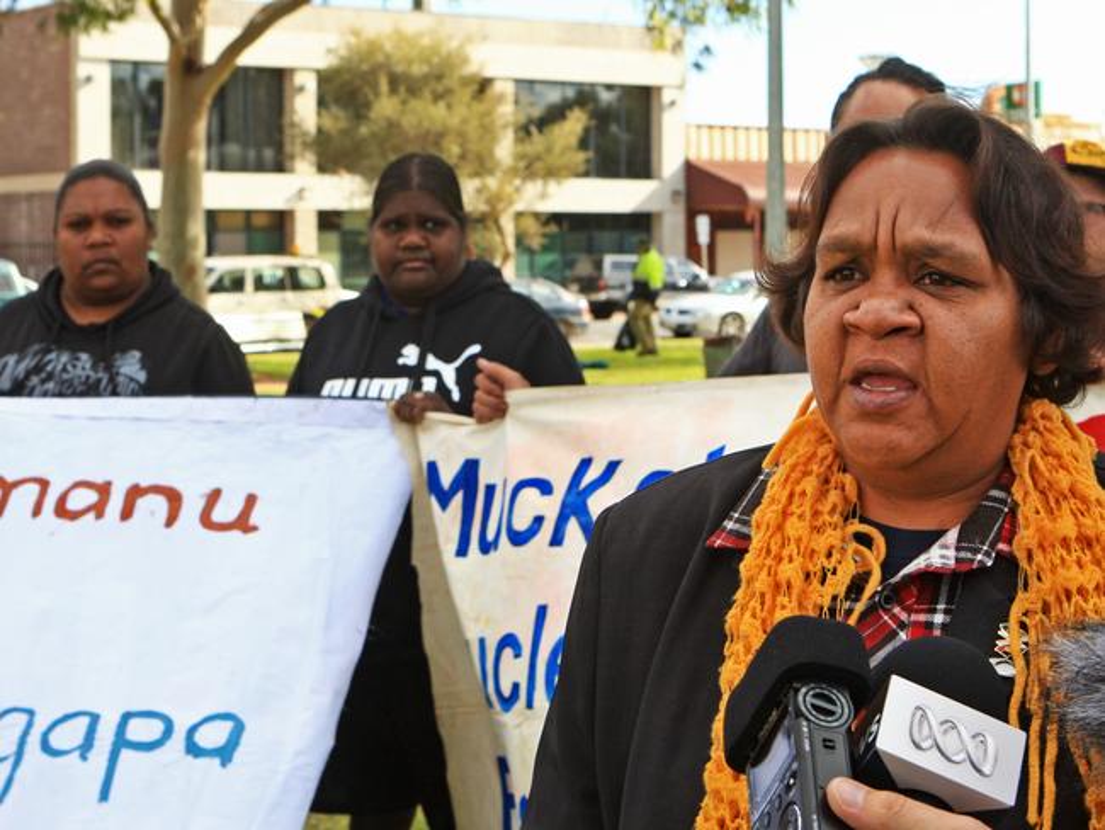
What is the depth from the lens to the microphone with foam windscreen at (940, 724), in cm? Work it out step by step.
Edge pixels: (943, 636), (943, 806)
True size across the line of sight: about 13.0 cm
Apparent size = 806 - 636 = 170 px
Focal length: about 1620 px
Depth = focal length * true size / apparent size = 1620 * 13.0 / 170 = 123.9 cm
